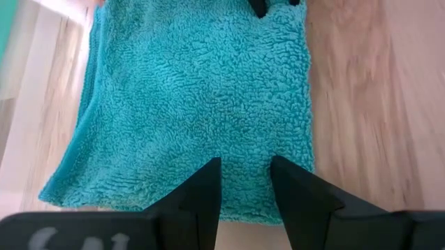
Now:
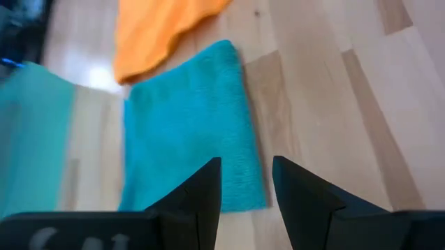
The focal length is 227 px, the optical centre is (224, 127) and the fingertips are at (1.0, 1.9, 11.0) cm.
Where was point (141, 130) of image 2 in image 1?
[117, 61]
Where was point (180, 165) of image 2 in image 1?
[171, 129]
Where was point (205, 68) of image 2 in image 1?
out of view
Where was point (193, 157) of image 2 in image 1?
[196, 121]
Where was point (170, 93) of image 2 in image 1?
[175, 14]
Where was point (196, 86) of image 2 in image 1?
[222, 11]
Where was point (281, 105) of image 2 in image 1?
[374, 50]
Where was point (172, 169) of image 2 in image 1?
[157, 132]
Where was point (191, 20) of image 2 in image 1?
out of view
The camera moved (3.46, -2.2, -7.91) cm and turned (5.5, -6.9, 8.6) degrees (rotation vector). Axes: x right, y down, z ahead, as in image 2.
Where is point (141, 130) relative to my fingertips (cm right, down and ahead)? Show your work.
Same point in image 1: (117, 61)
Lens distortion: small
Without the rotation = (117, 61) rotated by (-5.5, 6.9, -8.6) degrees = (144, 100)
Shift in y = 100 − 130 = -30 px
Pixels from centre = 100 − 127 = -27 px
Depth = (focal length × move down − pixels from centre × move ahead) / shift = (227 × (-2.2) − (-27) × (-7.91)) / (-30) = (-499.4 − 213.57) / (-30) = -712.97 / (-30) = 23.8 cm
Right of the camera = (x − centre x) × depth / focal length = (141 − 224) × 23.8 / 227 = -8.7 cm
Down from the camera = (y − centre y) × depth / focal length = (130 − 127) × 23.8 / 227 = 0.3 cm
Offset = (right, down, depth) − fingertips = (-8.7, 0.3, 23.8) − (1.0, 1.9, 11.0) = (-9.7, -1.6, 12.8) cm
Is that point where the fingertips would close? no
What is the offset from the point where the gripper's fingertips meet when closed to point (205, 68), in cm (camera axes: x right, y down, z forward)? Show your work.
Same point in image 1: out of view, so can't triangulate
Depth by eye ≈ 21.9 cm
Right of the camera = (x − centre x) × depth / focal length = (205 − 224) × 21.9 / 227 = -1.8 cm
Down from the camera = (y − centre y) × depth / focal length = (68 − 127) × 21.9 / 227 = -5.7 cm
Offset = (right, down, depth) − fingertips = (-1.8, -5.7, 21.9) − (1.0, 1.9, 11.0) = (-2.8, -7.6, 10.9) cm
Is that point where the fingertips would close? no
